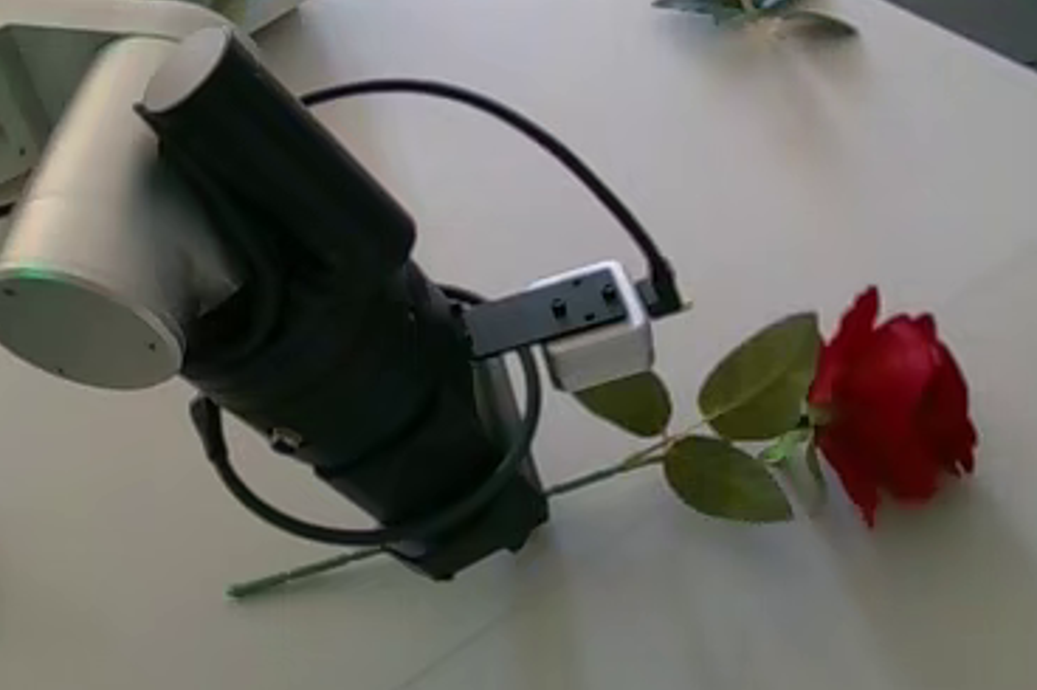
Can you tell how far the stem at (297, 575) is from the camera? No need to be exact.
52 cm or so.

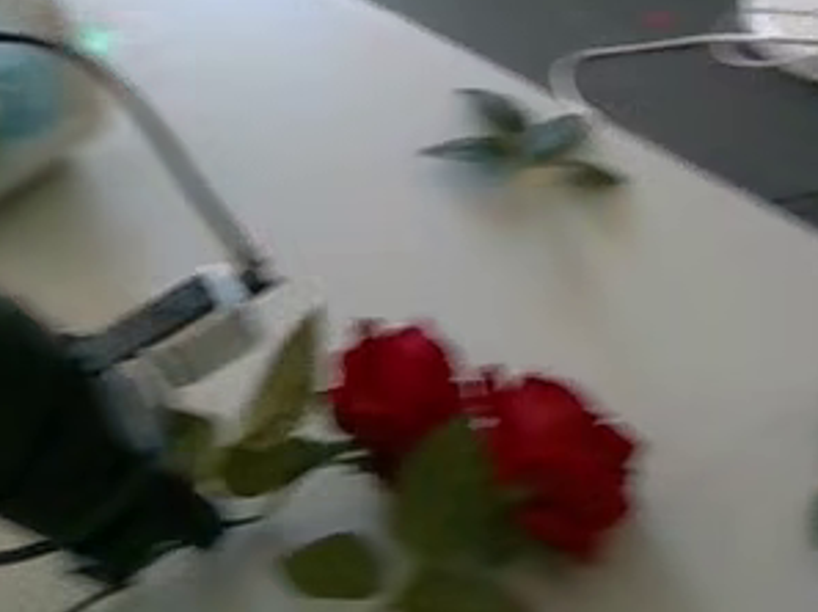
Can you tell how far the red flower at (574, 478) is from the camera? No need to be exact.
45 cm or so.

